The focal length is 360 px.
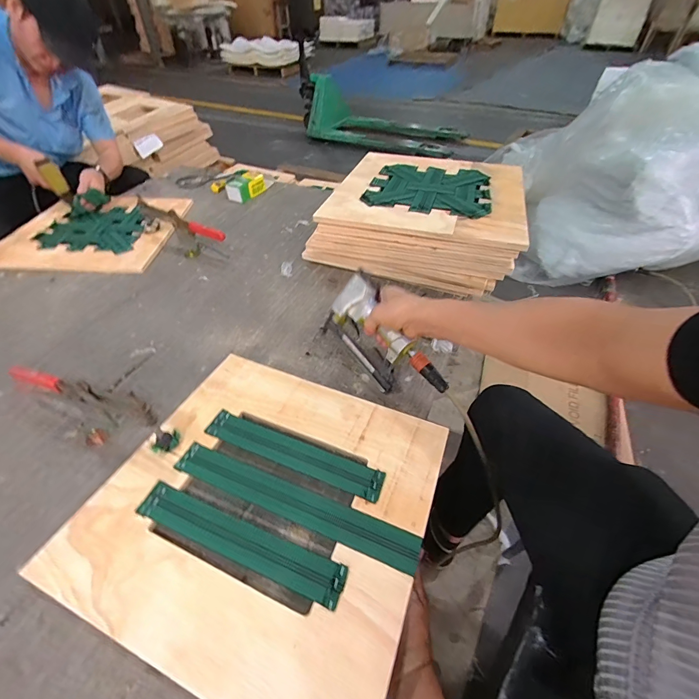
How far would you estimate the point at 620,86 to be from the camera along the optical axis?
4.882ft

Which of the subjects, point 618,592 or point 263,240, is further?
point 263,240

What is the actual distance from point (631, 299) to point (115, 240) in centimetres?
206.8

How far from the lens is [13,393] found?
2.102 ft

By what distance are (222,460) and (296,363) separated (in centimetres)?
22.2

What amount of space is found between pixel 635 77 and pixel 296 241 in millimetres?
1569

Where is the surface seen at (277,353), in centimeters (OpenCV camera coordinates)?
(-14.1, 0.8, 70.6)

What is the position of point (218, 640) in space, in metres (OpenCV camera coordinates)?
(-0.142, 0.315, 0.394)

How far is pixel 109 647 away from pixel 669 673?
0.529 meters

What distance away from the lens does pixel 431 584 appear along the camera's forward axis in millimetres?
886

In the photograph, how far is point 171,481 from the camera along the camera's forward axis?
20.38 inches

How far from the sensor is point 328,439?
561 millimetres

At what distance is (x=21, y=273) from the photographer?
2.944ft

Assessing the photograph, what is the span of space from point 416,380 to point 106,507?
49.7cm

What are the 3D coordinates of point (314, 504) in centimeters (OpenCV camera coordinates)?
(-4.8, 20.9, 49.3)

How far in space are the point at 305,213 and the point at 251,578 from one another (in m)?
0.972

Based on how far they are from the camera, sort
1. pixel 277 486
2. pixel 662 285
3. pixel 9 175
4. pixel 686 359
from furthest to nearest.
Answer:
pixel 662 285 → pixel 9 175 → pixel 277 486 → pixel 686 359

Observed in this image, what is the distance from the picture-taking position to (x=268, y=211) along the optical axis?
1.126 m

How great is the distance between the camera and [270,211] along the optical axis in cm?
111.9

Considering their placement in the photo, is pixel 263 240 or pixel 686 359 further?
pixel 263 240

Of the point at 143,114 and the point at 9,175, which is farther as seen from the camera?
the point at 143,114

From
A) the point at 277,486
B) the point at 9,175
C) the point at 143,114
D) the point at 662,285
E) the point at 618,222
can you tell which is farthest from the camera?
the point at 143,114

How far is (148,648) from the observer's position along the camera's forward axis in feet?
1.275
